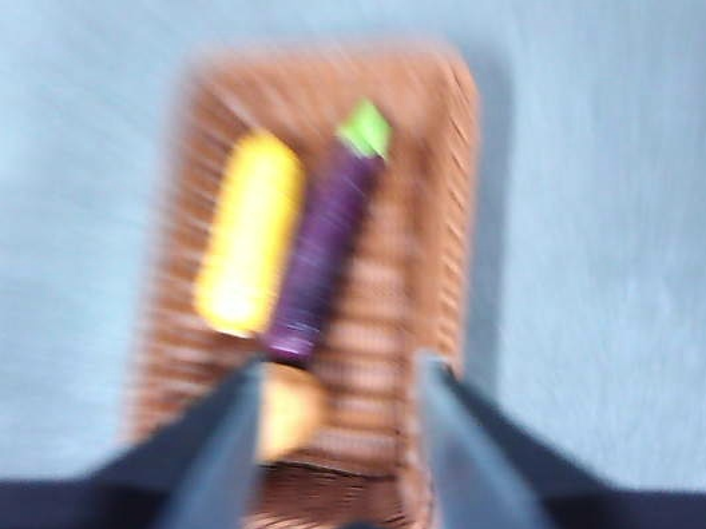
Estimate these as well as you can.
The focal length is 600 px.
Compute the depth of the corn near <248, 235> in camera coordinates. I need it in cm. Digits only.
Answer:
39.2
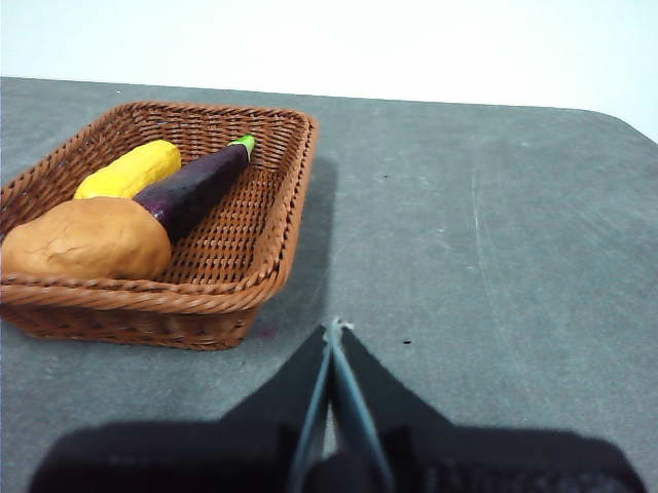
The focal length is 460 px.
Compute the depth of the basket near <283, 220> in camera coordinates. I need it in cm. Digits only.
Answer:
28.1
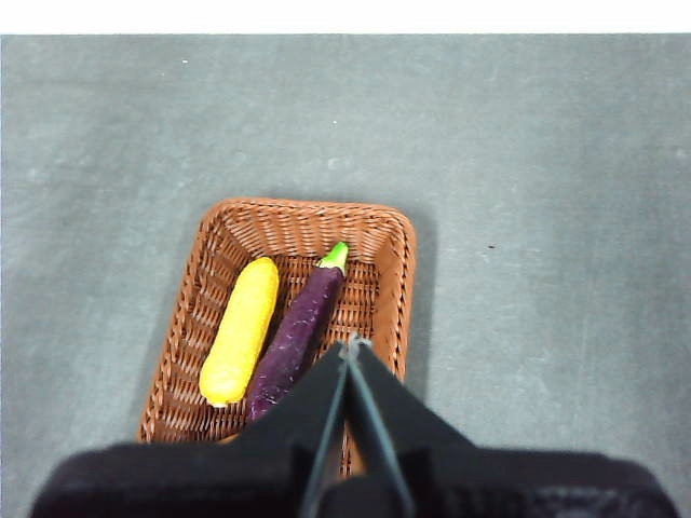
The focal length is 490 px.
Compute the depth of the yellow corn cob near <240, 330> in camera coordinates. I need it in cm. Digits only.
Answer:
40.9
